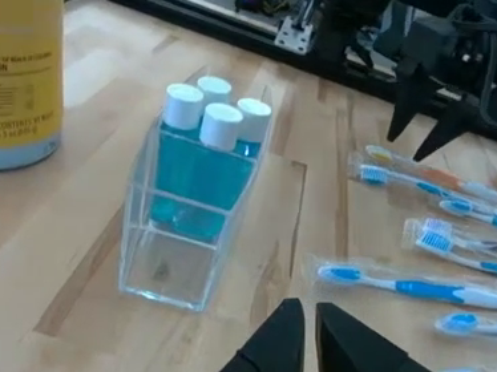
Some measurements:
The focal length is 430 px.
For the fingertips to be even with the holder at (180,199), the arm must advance 17.2cm.
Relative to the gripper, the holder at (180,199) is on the left.
